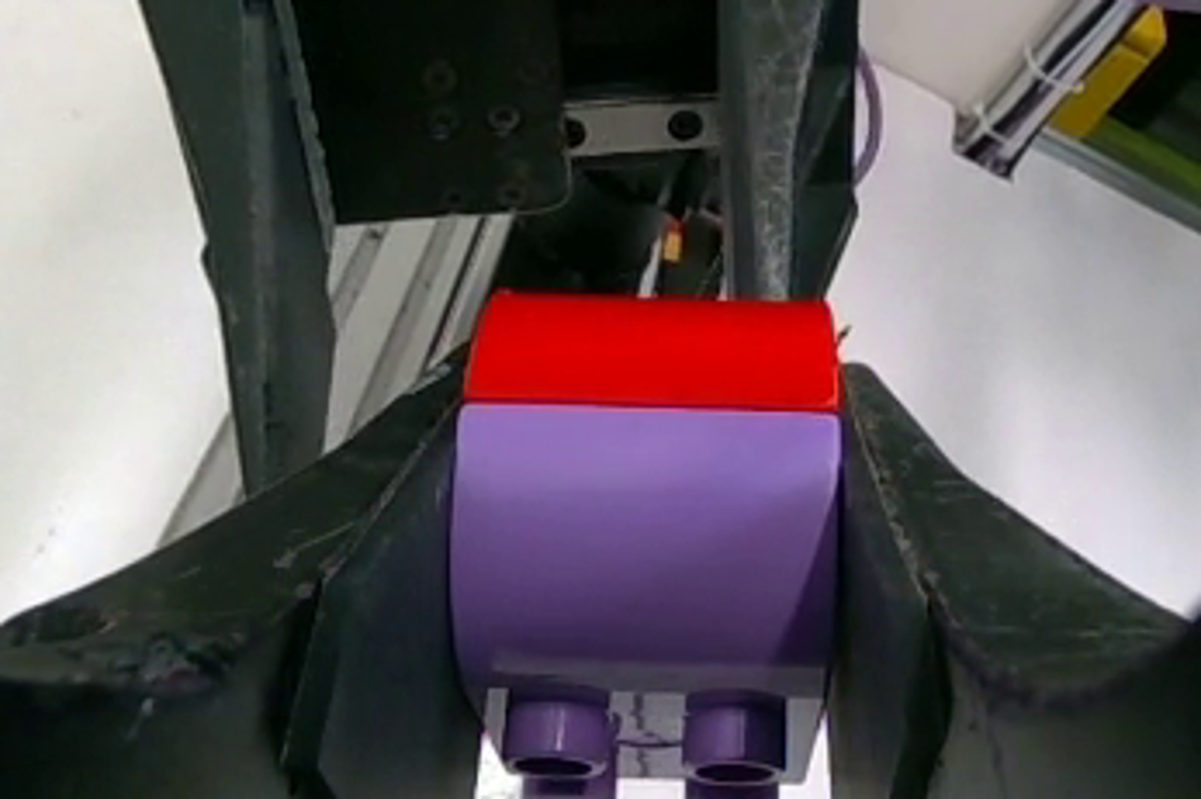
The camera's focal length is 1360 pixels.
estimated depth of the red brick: 12.0 cm
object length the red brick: 3.2 cm
